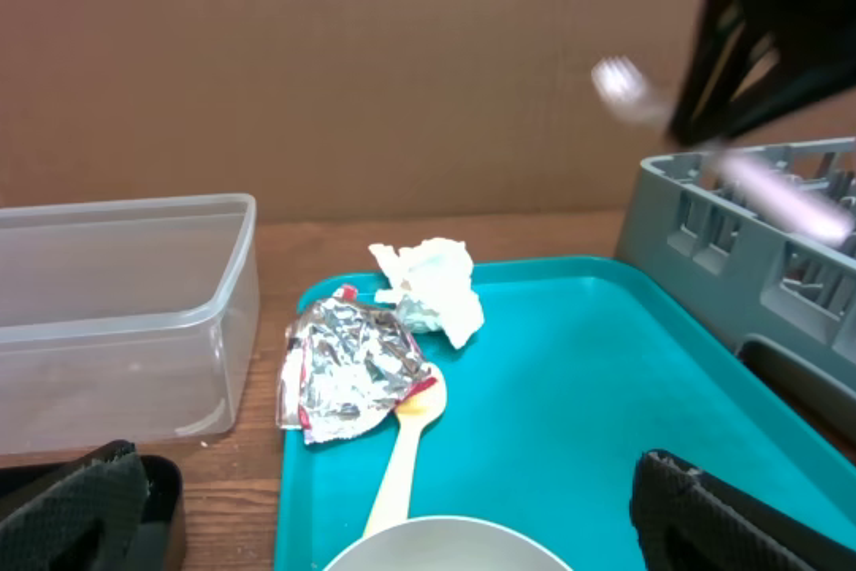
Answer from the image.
- Left or right: where is the crinkled silver-and-red foil wrapper relative to the jaws?
- left
- Is the white napkin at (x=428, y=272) less than 6 inches from where the fingers end? Yes or no?
- no
- Tell me the along-axis distance from the gripper's tips to the crinkled silver-and-red foil wrapper.
- around 7.6 inches
